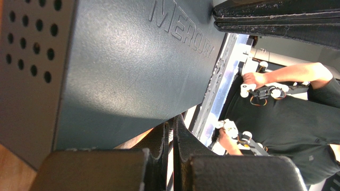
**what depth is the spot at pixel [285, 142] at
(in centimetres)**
about 82.1 centimetres

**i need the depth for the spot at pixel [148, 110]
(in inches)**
about 3.3 inches

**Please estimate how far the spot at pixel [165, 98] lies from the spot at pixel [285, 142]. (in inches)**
about 36.7 inches

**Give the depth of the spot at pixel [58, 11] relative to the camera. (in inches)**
about 1.4 inches

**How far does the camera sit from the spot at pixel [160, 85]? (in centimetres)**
about 8.4 centimetres

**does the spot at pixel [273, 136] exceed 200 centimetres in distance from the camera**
no

